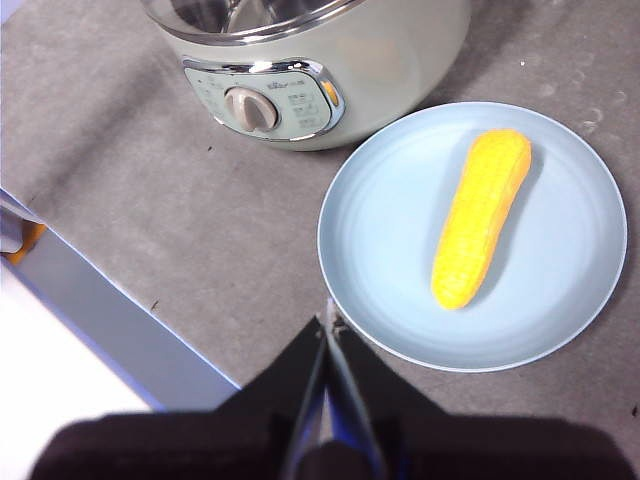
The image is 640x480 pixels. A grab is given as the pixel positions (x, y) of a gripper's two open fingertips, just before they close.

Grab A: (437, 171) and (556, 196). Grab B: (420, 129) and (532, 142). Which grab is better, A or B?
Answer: A

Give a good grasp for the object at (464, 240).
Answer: [[437, 218], [519, 237]]

